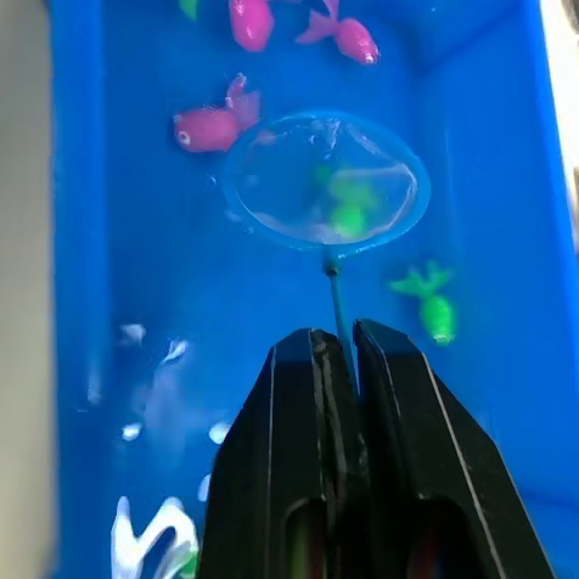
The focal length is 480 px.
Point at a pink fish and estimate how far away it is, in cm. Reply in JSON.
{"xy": [206, 128], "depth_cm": 18.4}
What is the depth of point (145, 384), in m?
0.16
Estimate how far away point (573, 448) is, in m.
0.18
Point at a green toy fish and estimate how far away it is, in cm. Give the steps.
Pixel: (438, 315)
Edge pixels: (411, 269), (455, 324)
Apparent size = sqrt((455 - 411)^2 + (324 - 269)^2) = 70 px
Real size: about 3.3 cm
Depth = focal length * real size / apparent size = 480 * 3.3 / 70 = 22.6 cm
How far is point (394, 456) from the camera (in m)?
0.06
